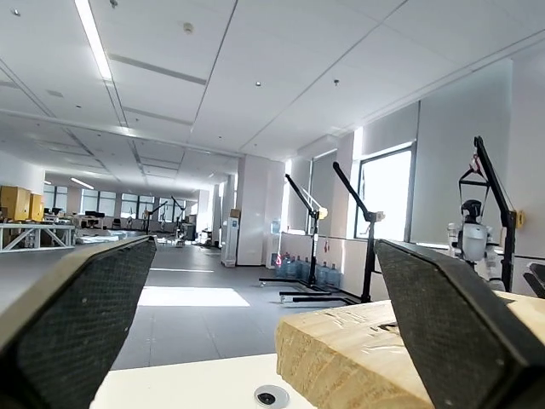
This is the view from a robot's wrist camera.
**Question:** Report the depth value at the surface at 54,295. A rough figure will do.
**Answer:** 2 in

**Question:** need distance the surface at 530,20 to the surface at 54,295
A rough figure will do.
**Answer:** 119 in

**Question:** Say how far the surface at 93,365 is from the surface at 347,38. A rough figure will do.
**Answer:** 113 in

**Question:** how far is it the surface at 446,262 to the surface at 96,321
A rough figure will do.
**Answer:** 3 in

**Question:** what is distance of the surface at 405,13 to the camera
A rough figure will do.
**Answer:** 78 in

